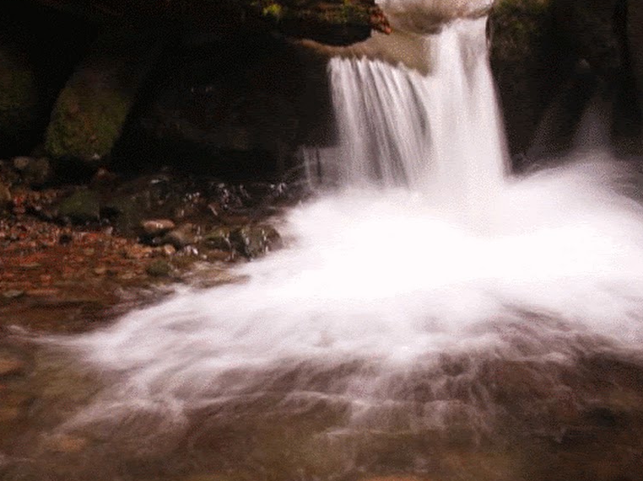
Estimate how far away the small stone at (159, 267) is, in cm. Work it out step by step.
Edge pixels: (146, 269), (172, 269)
True span ≈ 19.3 cm
Span in pixels = 172 - 146 = 26 px
Focal length ≈ 670 px
Distance from the camera = focal length · true span / span in pixels = 670 · 19.3 / 26 = 497.3 cm
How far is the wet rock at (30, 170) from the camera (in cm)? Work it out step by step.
Edge pixels: (13, 168), (52, 168)
True span ≈ 35.0 cm
Span in pixels = 52 - 13 = 39 px
Distance from the camera = focal length · true span / span in pixels = 670 · 35.0 / 39 = 601.3 cm
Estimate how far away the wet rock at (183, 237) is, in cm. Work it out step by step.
Edge pixels: (163, 240), (199, 228)
True span ≈ 31.2 cm
Span in pixels = √((199 - 163)² + (240 - 228)²) = 38 px
Distance from the camera = focal length · true span / span in pixels = 670 · 31.2 / 38 = 550.1 cm
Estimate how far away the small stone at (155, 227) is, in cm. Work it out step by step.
Edge pixels: (141, 229), (175, 225)
True span ≈ 28.6 cm
Span in pixels = √((175 - 141)² + (229 - 225)²) = 34 px
Distance from the camera = focal length · true span / span in pixels = 670 · 28.6 / 34 = 563.6 cm
